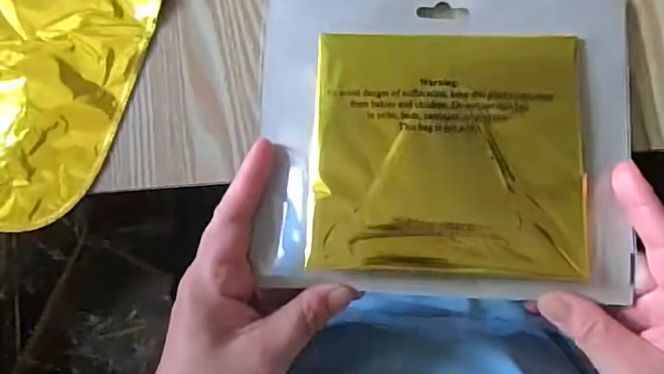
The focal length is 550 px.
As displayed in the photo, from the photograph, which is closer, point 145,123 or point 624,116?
point 624,116

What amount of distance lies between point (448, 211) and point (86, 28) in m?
0.231

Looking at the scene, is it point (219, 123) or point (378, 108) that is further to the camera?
point (219, 123)

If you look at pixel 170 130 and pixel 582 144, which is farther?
pixel 170 130

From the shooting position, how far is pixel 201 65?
316mm

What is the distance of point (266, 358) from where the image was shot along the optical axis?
0.262m

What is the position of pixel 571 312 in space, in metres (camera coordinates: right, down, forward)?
(0.118, 0.062, 0.267)

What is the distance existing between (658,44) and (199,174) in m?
0.264

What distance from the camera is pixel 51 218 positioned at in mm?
317

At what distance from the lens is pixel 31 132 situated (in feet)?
1.066

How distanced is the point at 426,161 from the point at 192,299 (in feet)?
0.439

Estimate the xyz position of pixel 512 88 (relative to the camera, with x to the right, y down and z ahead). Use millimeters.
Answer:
(93, -51, 278)

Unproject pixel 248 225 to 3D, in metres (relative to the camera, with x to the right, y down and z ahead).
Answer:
(-0.042, 0.019, 0.276)

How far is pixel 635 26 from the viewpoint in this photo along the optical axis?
288 millimetres

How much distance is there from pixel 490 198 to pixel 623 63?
102 millimetres

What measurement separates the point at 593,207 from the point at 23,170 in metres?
0.317

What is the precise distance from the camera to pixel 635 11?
28.9 cm

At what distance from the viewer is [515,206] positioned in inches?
10.71

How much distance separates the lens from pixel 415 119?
0.912ft

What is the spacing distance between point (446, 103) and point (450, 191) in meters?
0.045

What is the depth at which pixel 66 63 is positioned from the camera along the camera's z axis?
32.1 centimetres
